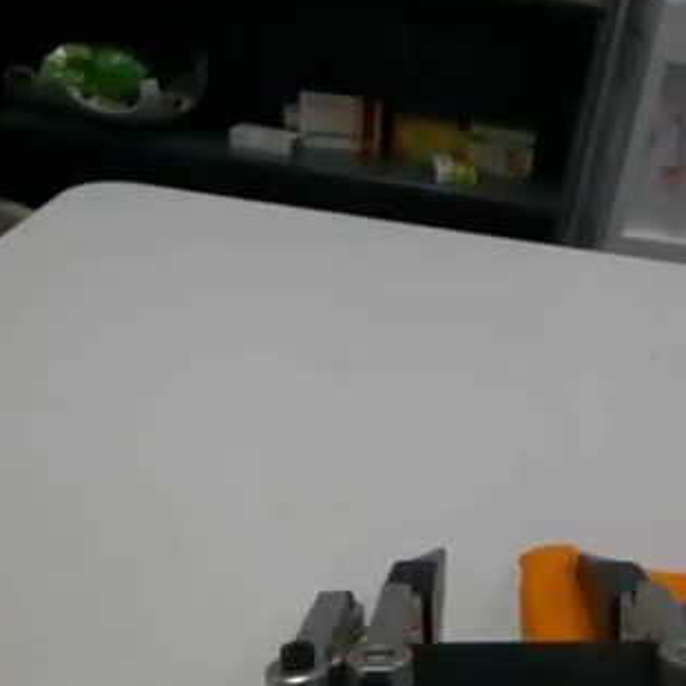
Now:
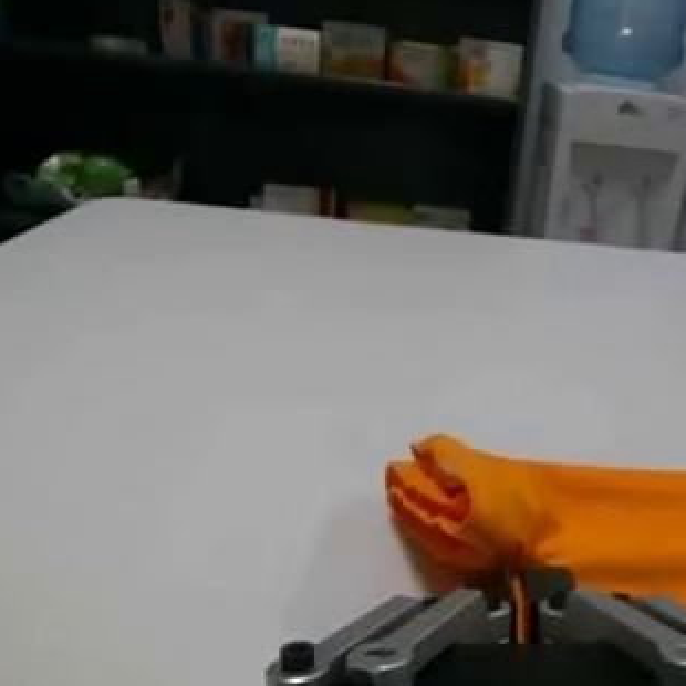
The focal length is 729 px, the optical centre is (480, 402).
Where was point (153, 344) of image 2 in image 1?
[130, 570]
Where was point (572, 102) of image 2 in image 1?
[672, 13]
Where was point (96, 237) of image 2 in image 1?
[65, 267]
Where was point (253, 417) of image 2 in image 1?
out of view
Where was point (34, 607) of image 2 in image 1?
out of view
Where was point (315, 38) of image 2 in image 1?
out of view
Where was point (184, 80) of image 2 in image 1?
out of view
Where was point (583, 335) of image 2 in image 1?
out of view
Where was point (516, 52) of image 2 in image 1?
out of view
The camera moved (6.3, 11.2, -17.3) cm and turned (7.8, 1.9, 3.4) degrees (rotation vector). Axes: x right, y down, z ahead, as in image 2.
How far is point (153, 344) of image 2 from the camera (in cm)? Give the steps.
In image 1: (130, 570)
Lens distortion: small
Without the rotation = (130, 570) rotated by (-7.8, -1.9, -3.4) degrees = (98, 705)
Disparity in y = 705 - 344 = 361 px
Pixels from centre = 705 - 402 = 303 px
Depth = (focal length * move down - pixels from centre * move ahead) / disparity = (729 * 11.2 - 303 * (-17.3)) / 361 = (8164.8 - (-5241.9)) / 361 = 13406.7 / 361 = 37.1 cm
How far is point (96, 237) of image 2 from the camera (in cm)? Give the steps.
In image 1: (65, 267)
Lens distortion: small
Without the rotation = (65, 267) rotated by (-7.8, -1.9, -3.4) degrees = (34, 392)
Disparity in y = 392 - 237 = 155 px
Pixels from centre = 392 - 402 = -10 px
Depth = (focal length * move down - pixels from centre * move ahead) / disparity = (729 * 11.2 - (-10) * (-17.3)) / 155 = (8164.8 - 173) / 155 = 7991.8 / 155 = 51.6 cm
